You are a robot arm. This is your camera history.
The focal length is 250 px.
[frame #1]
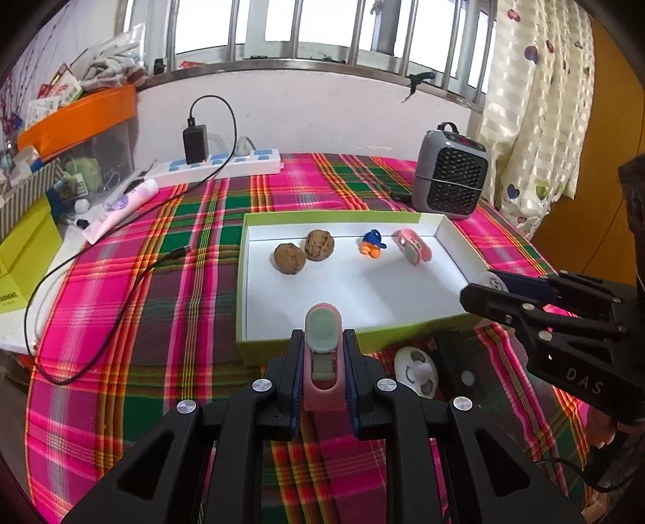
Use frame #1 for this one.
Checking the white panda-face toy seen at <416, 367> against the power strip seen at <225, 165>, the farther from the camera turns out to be the power strip.
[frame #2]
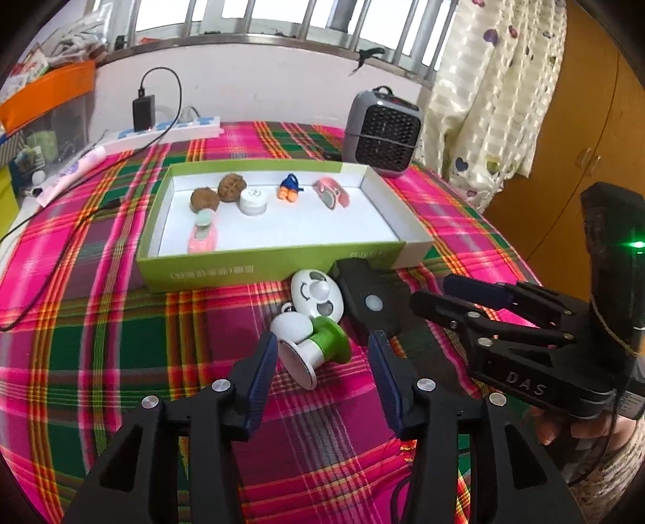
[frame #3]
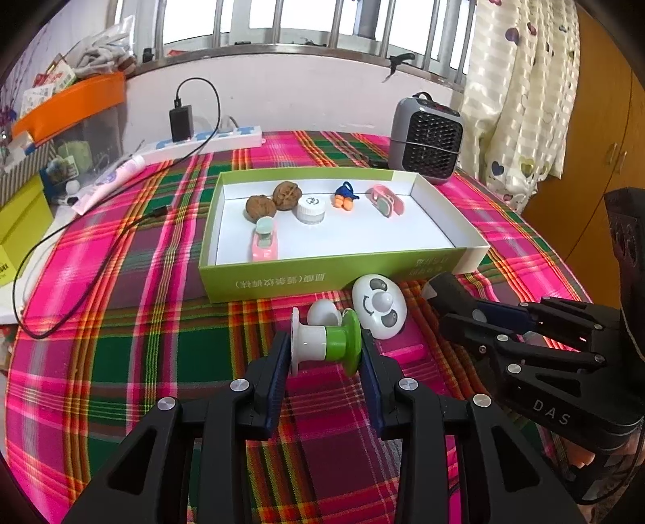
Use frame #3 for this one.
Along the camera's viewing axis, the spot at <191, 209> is 0.240 meters out.
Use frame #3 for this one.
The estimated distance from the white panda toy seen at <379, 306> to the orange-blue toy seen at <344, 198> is 0.146 meters.
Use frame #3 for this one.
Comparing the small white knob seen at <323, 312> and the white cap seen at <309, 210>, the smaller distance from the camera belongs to the small white knob.
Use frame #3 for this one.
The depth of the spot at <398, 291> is 0.164 meters.
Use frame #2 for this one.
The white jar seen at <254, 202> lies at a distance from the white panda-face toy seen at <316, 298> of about 0.118 meters.
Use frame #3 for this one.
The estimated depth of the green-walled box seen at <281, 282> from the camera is 0.162 meters.
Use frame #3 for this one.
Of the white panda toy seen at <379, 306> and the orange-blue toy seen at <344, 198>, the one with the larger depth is the orange-blue toy.
